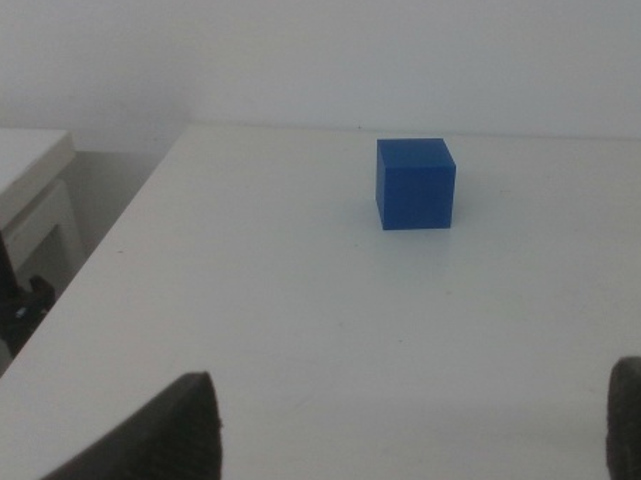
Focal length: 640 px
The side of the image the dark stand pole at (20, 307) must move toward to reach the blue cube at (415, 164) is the right.
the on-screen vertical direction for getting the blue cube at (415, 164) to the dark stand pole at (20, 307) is down
